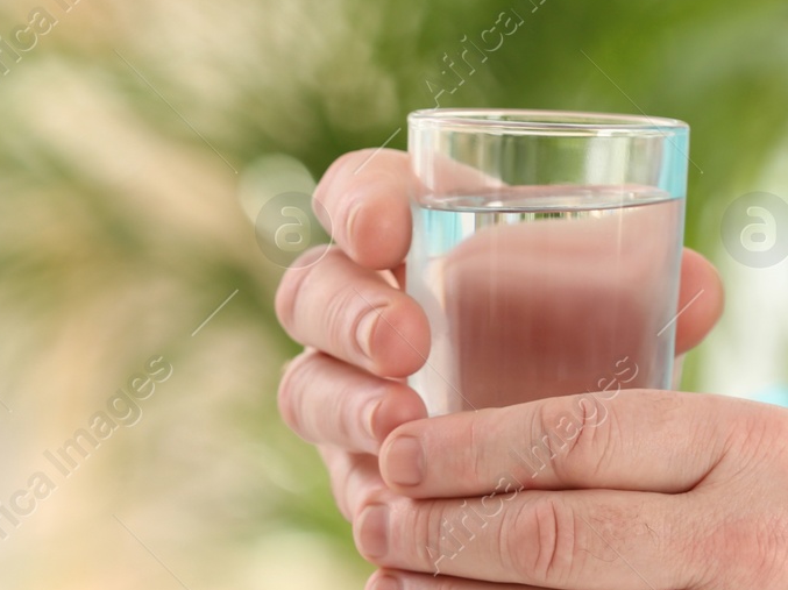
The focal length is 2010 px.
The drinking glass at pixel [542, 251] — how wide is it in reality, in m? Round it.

0.07 metres

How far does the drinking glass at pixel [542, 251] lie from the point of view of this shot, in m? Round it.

0.50 metres

